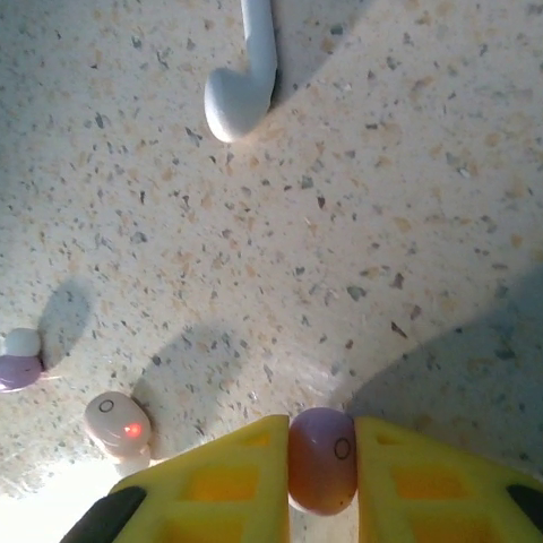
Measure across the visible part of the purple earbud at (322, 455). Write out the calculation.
Physical size ≈ 2.1 cm
Edges: (322, 407), (322, 515)
Size in the image = 515 − 407 = 108 px
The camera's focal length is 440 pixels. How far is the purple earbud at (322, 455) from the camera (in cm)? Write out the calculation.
Depth = focal length × physical size ÷ size in the image = 440 × 2.1 ÷ 108 = 8.6 cm
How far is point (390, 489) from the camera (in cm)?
6.3
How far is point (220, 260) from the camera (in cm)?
11.5
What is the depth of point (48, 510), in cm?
17.8
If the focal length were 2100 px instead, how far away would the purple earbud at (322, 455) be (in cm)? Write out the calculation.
Depth = focal length × physical size ÷ size in the image = 2100 × 2.1 ÷ 108 = 40.8 cm
